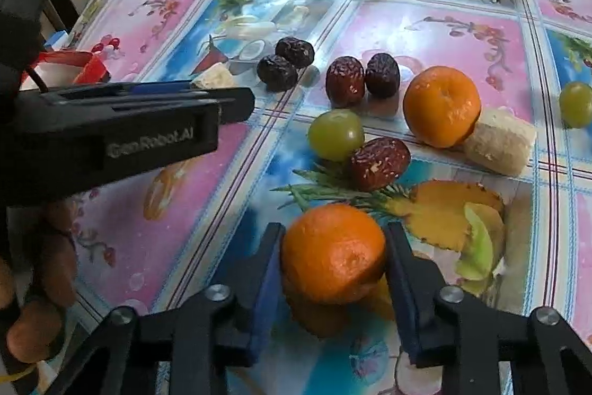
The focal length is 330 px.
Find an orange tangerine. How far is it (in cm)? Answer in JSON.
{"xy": [333, 253], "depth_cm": 9.8}
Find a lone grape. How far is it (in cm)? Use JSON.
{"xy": [576, 103], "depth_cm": 13.3}
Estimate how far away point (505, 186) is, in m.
0.131
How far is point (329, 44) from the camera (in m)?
0.212
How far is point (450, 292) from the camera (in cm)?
7.7
